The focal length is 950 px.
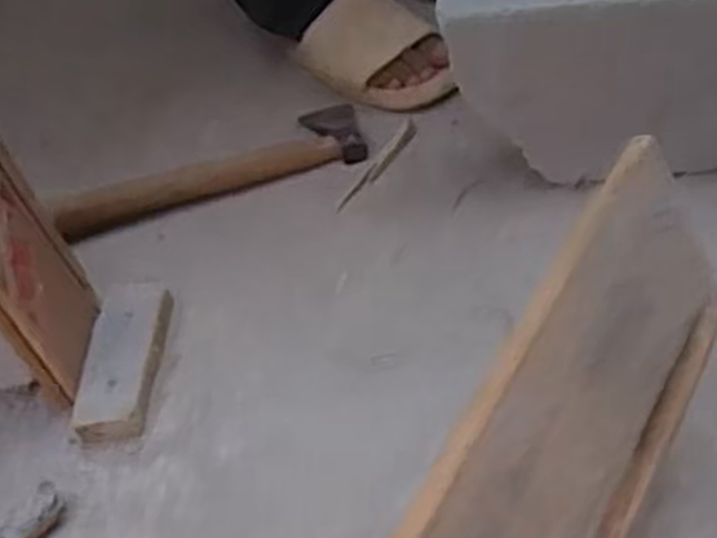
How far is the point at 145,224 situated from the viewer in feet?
3.221

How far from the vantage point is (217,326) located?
884 millimetres

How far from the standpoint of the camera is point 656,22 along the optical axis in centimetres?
79.5

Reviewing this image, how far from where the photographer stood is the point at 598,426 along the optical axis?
0.538 metres

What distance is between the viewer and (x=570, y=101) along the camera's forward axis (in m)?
0.857

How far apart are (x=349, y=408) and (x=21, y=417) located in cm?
27.4

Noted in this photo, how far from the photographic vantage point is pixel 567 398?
0.515 m

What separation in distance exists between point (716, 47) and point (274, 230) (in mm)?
440

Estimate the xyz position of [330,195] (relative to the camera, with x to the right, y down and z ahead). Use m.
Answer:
(-0.022, -0.069, 0.975)

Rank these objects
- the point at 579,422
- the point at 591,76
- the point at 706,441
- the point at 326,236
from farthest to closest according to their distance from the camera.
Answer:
1. the point at 326,236
2. the point at 591,76
3. the point at 706,441
4. the point at 579,422

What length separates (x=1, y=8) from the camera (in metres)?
1.337

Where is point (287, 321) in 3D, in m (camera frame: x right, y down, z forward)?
(-0.059, 0.050, 0.885)

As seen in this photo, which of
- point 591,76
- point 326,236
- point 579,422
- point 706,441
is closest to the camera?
point 579,422

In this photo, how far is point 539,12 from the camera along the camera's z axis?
0.805 meters

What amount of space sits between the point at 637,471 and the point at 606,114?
395 millimetres

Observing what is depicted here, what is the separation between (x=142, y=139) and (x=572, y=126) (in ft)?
1.642

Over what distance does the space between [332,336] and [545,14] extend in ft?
1.088

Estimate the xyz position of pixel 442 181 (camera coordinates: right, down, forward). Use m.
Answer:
(0.088, -0.085, 0.964)

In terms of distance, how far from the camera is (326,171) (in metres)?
1.000

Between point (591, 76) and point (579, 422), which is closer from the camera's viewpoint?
point (579, 422)

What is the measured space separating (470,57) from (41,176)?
0.484 meters

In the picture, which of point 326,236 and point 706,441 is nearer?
point 706,441
